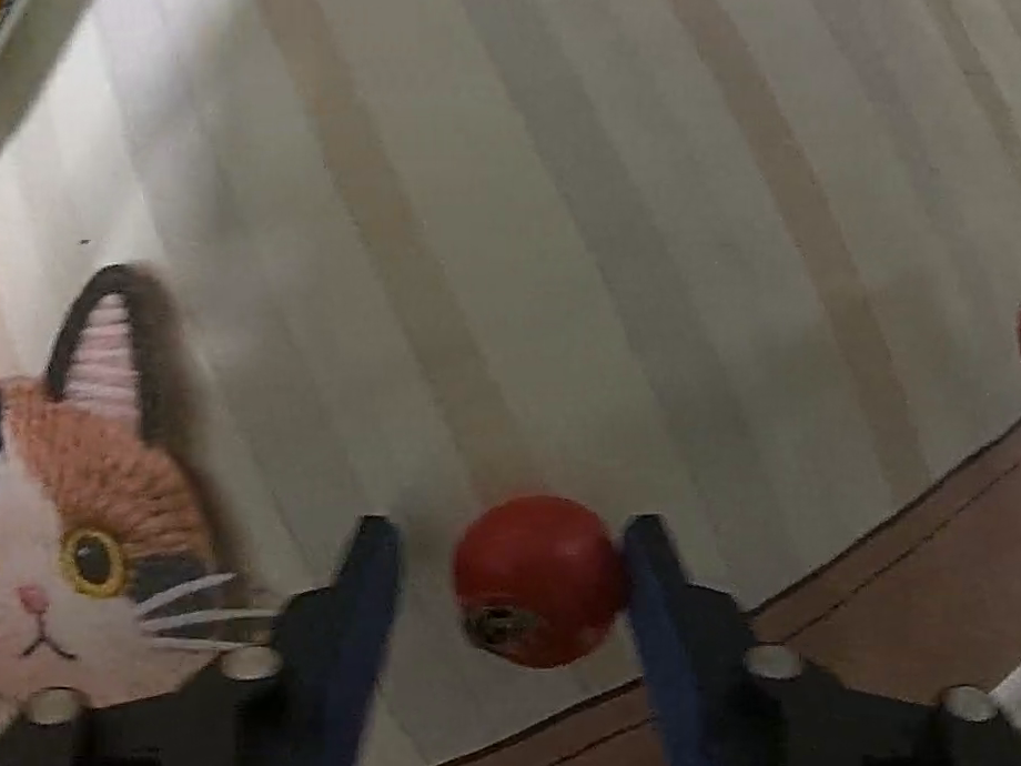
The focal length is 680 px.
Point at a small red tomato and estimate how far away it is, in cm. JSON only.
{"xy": [534, 570], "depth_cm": 11.1}
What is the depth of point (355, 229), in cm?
13.5
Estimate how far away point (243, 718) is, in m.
0.07
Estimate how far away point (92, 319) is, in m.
0.13
